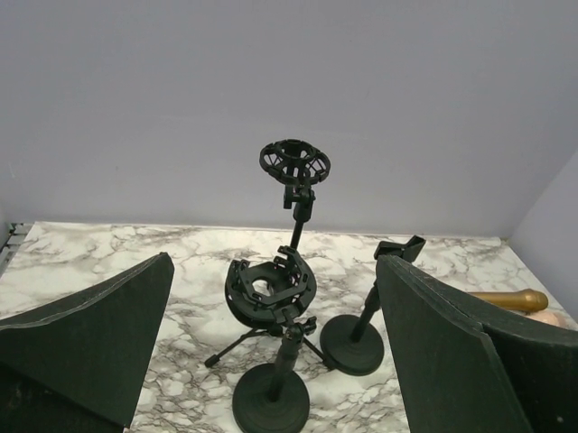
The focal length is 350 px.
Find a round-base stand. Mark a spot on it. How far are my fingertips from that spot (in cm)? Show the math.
Where the fingertips would meet: pixel (276, 265), depth ≈ 14.9 cm
Round-base stand: pixel (356, 358), depth ≈ 56.6 cm
Ahead = object depth - fingertip depth = 56.6 - 14.9 = 41.7 cm
Right of the fingertips ≈ 11.1 cm
Down from the fingertips ≈ 20.2 cm
Distance = √(ahead² + right² + down²) = √(41.7² + 11.1² + 20.2²) = 47.6 cm
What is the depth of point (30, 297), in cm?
55.6
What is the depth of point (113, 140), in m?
0.619
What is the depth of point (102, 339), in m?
0.095
